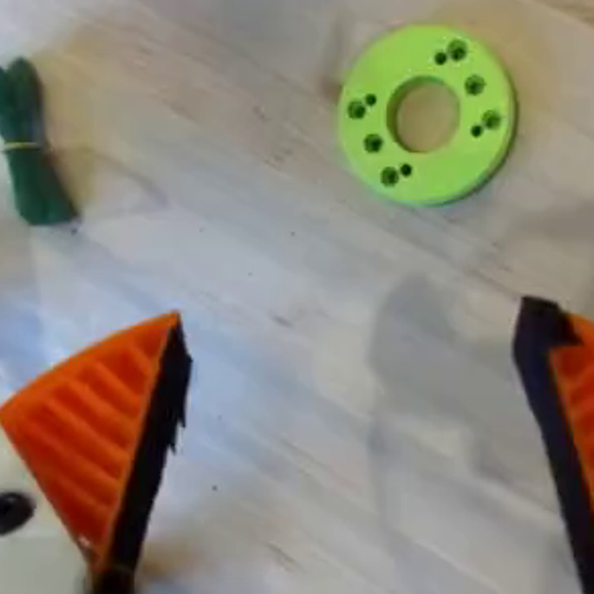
[request] What gripper opening do I need for the lime-green disc at (426,112) in mm? Return JSON.
[reply] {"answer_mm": 92}
[request] Tell me the distance between the lime-green disc at (426,112) and the slim dark green vegetable at (21,137). In mm, please. Return JSON.
[reply] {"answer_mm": 236}
